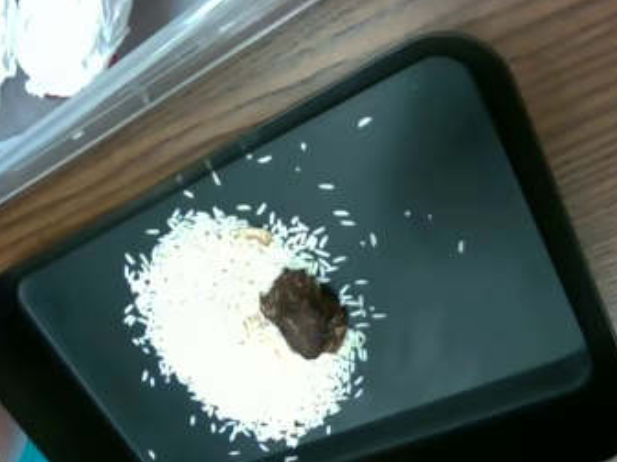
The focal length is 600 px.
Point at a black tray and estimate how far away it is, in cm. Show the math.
Location: (502, 396)
Edge pixels: (34, 440), (568, 227)
Size in the image = √((568 − 34)² + (440 − 227)²) = 575 px
True size ≈ 27.4 cm
Depth = focal length × true size ÷ size in the image = 600 × 27.4 ÷ 575 = 28.6 cm
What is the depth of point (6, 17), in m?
0.235
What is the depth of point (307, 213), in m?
0.264
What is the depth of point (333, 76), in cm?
24.0
